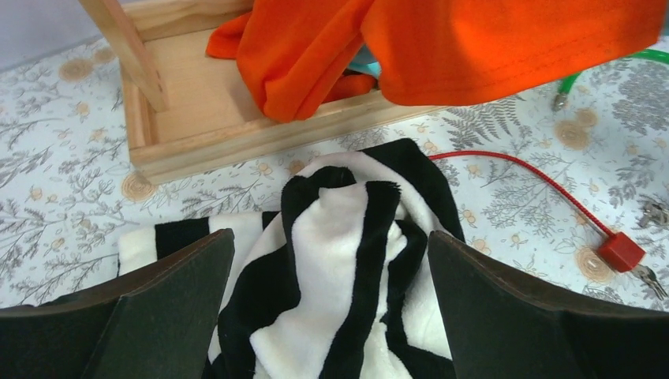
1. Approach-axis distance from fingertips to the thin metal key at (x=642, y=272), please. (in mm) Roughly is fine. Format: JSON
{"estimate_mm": 86}
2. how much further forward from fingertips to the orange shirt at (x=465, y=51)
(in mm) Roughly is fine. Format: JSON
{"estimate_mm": 69}
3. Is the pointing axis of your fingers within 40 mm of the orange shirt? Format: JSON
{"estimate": false}
